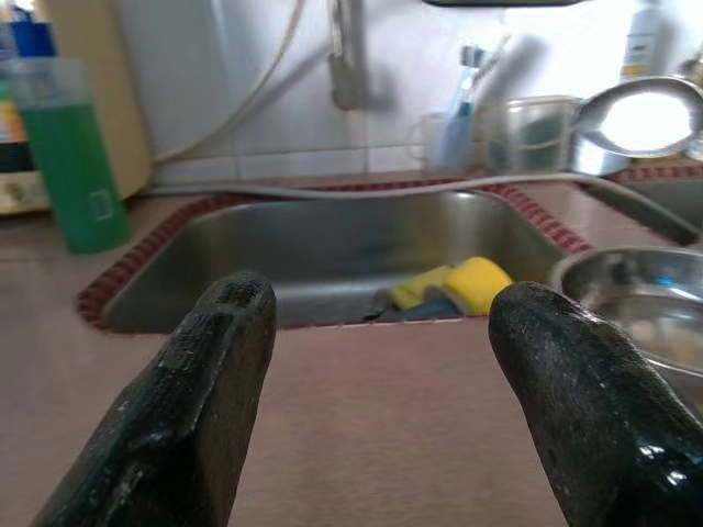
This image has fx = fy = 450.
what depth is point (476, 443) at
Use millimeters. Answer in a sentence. Point (476, 443) is at a depth of 191 mm.
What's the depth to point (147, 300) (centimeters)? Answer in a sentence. The distance from the camera to point (147, 300) is 41.4 cm.
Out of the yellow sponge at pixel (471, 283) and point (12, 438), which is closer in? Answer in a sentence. The nearer to the camera, of the yellow sponge at pixel (471, 283) and point (12, 438), is point (12, 438).
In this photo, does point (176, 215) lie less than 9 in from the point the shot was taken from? No
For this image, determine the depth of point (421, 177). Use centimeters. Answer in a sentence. Seen from the camera, point (421, 177) lies at a depth of 60.5 cm.
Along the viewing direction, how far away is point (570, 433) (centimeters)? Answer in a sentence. Along the camera's viewing axis, point (570, 433) is 7.0 cm out.
